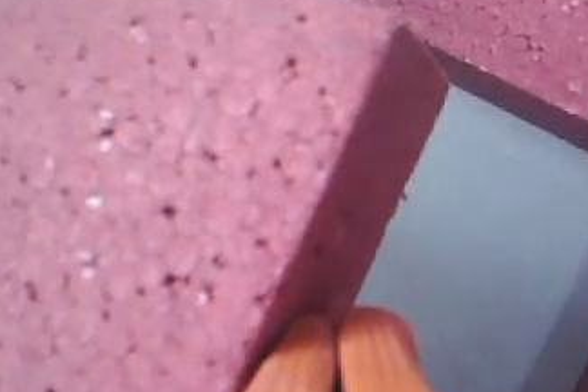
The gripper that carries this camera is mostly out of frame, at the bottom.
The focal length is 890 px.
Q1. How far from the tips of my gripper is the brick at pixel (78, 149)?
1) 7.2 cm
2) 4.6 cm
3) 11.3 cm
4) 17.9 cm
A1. 2) 4.6 cm

